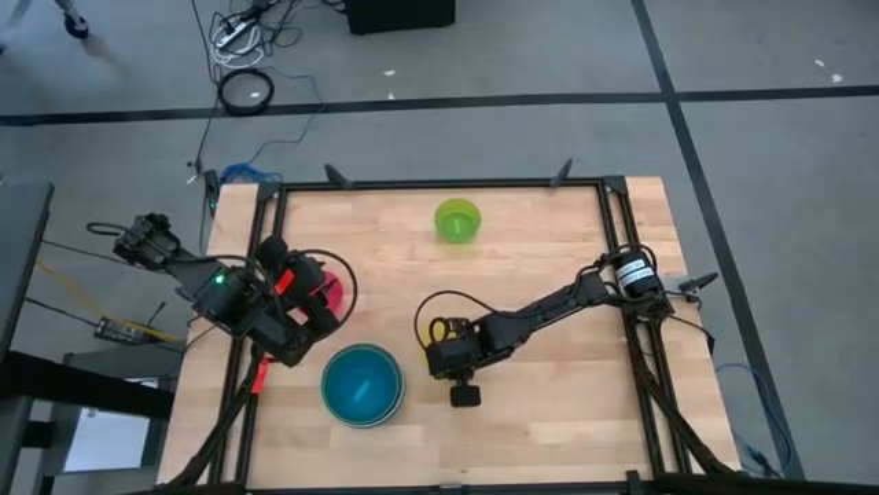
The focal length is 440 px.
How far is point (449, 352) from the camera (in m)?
0.766
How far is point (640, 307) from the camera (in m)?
0.908
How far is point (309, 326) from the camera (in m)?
0.719
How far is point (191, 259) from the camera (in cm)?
60.1
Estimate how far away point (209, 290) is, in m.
0.561
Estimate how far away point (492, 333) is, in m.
0.761
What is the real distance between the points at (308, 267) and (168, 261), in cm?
18.6
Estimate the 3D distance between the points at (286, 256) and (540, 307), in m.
0.413
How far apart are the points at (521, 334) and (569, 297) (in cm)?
10.4
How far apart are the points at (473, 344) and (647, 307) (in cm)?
38.1
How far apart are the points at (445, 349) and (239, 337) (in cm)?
33.6
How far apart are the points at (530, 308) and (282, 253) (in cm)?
42.1
